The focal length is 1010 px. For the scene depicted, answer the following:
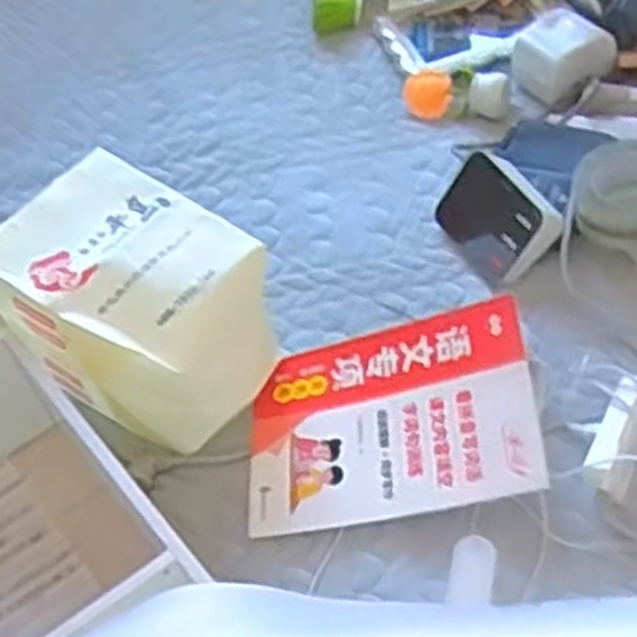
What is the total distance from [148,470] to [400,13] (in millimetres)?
735

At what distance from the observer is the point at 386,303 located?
112.3cm

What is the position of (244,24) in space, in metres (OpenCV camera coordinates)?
(-0.098, -0.404, 1.466)

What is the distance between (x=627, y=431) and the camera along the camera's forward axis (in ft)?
2.990

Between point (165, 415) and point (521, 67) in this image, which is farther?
point (521, 67)

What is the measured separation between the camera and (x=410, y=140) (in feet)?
4.177

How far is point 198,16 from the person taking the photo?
149.5 cm

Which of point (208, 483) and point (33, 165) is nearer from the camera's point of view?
point (208, 483)

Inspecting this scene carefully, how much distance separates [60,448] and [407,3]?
30.27 inches

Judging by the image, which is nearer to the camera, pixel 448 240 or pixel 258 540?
pixel 258 540

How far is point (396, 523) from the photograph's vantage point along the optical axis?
0.939 m

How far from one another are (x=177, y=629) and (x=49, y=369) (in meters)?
0.619

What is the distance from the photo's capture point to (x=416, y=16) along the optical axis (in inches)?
55.29

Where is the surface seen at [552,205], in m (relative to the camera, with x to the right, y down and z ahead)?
(0.261, -0.125, 1.119)

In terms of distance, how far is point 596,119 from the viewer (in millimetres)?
1218

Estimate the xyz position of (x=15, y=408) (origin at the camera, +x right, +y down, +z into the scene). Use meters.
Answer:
(-0.296, 0.092, 1.033)

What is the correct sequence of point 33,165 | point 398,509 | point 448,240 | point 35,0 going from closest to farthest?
point 398,509 → point 448,240 → point 33,165 → point 35,0

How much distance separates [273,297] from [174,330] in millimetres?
218

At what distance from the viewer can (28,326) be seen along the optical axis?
998 millimetres

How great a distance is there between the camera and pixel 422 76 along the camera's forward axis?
4.272 feet

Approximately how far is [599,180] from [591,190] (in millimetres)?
14

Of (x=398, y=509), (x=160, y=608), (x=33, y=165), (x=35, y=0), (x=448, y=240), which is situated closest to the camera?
(x=160, y=608)

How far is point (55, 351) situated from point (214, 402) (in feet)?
0.519
